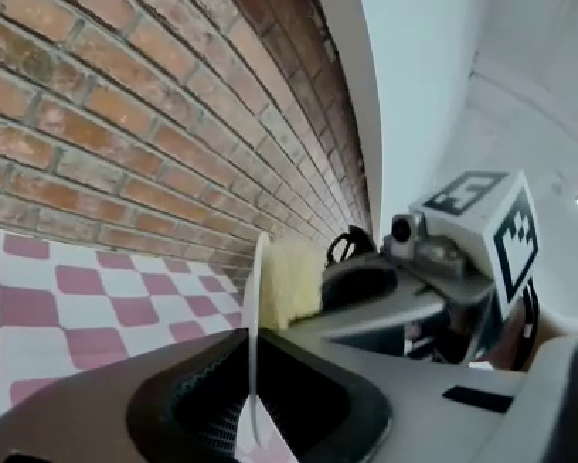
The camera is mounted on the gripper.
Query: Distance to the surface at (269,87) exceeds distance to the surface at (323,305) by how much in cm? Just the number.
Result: 25.3
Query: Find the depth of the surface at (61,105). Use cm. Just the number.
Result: 16.7
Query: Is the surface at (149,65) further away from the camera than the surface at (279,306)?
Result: Yes
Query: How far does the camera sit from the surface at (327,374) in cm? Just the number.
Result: 6.4
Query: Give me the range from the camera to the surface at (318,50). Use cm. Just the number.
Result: 43.1
